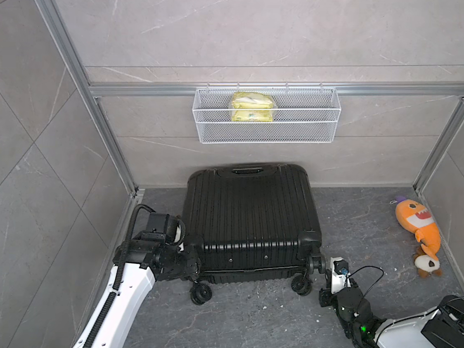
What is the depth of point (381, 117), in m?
1.03
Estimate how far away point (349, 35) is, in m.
0.83
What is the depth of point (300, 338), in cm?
85.4
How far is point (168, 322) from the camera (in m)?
0.88
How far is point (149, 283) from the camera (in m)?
0.53
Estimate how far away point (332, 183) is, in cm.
125.9
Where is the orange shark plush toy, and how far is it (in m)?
(414, 217), 1.031 m
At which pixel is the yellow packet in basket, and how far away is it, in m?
(247, 106), 0.895 m
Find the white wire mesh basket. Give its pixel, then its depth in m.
(237, 114), 0.882 m
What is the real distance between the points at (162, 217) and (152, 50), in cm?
54.9
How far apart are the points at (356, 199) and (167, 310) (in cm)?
80.5
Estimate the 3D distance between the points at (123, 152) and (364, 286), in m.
0.98
